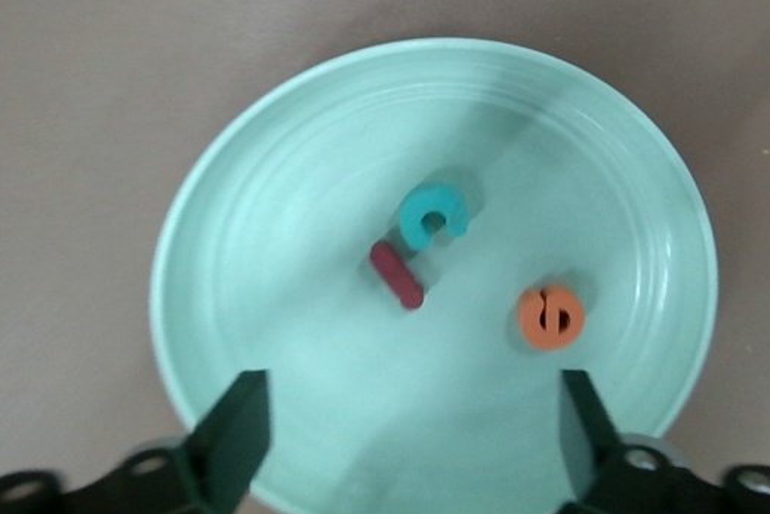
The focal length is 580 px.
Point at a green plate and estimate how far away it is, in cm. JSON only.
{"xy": [412, 416], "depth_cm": 23.0}
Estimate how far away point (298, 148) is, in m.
0.194
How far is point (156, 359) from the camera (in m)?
0.222
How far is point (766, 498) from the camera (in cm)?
9.5
